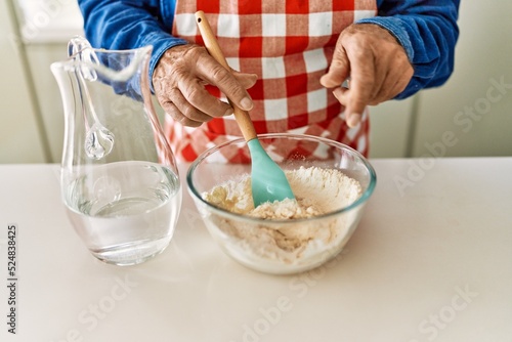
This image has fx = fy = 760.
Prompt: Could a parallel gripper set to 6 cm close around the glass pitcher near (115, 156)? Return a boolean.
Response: false

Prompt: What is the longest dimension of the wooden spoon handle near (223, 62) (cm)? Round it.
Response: 17 cm

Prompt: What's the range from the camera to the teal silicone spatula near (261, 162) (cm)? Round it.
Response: 94 cm

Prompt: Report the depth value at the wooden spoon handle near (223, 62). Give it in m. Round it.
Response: 0.95 m

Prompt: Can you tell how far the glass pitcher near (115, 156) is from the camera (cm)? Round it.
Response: 90 cm

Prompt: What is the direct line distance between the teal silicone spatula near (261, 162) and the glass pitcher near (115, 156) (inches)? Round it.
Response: 7 in

